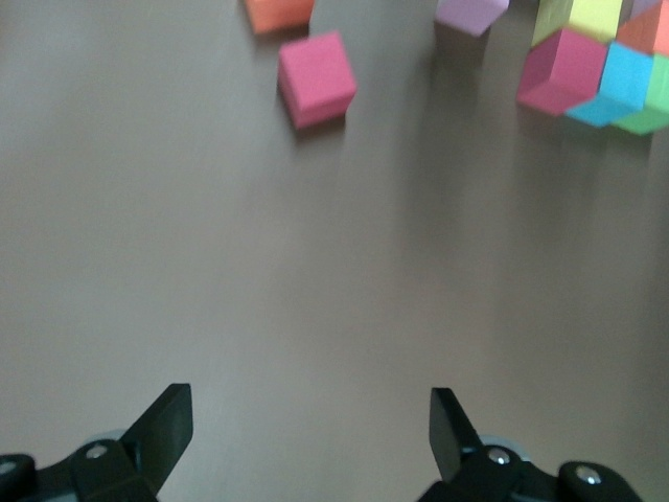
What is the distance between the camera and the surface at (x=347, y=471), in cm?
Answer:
The camera is 45.7 cm from the surface at (x=347, y=471).
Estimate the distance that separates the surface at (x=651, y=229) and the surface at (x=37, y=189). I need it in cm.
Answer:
Roughly 72.4 cm.
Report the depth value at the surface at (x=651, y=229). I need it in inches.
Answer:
About 20.8 in from the camera.
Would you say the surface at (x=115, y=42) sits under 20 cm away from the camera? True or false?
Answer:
False
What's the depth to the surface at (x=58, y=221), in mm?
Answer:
401 mm or so.
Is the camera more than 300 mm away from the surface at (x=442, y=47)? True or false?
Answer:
True
